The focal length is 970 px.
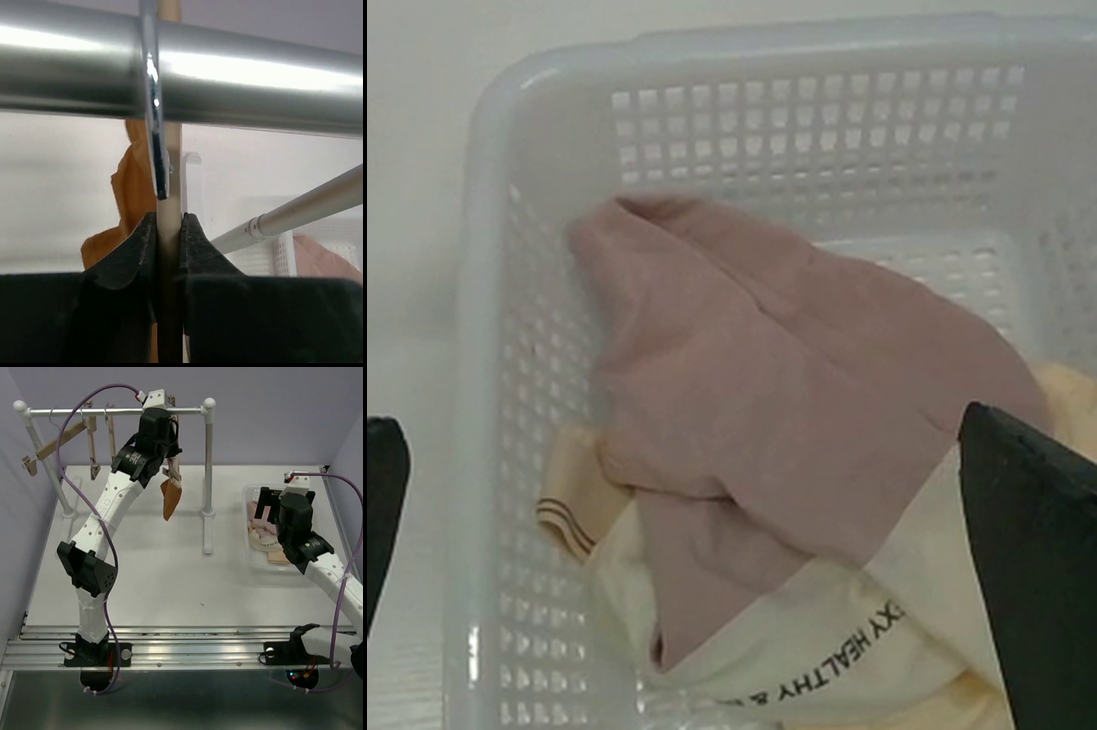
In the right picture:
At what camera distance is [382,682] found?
1.207ft

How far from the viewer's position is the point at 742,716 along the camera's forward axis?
1.188ft

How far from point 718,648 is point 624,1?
13.48 inches

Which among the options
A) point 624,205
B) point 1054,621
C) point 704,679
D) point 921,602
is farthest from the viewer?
point 624,205

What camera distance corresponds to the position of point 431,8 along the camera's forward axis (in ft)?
1.61

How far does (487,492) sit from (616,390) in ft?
0.29

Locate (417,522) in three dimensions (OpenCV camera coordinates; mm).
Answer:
(-128, 63, 391)

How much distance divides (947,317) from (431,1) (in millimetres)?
319

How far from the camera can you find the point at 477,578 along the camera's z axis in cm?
28.0

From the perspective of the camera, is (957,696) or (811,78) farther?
(811,78)

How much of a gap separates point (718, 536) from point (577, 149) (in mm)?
158

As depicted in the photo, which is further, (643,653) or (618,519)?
(618,519)

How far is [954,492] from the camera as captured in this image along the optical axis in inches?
13.20

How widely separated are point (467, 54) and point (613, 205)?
0.16 meters

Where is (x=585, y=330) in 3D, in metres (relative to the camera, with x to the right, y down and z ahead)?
(-0.060, -0.015, 0.391)

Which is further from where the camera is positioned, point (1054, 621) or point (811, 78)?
point (811, 78)

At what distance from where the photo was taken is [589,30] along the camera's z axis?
1.598 feet

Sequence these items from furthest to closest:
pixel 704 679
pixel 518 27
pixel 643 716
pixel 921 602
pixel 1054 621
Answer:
pixel 518 27
pixel 643 716
pixel 921 602
pixel 704 679
pixel 1054 621

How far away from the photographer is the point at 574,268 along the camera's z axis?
39.2 cm

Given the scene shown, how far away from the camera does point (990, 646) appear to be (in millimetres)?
325

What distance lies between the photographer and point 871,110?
38.0 centimetres

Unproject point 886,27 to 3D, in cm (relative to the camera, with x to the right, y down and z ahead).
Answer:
(5.9, -12.8, 35.9)

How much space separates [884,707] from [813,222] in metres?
0.20
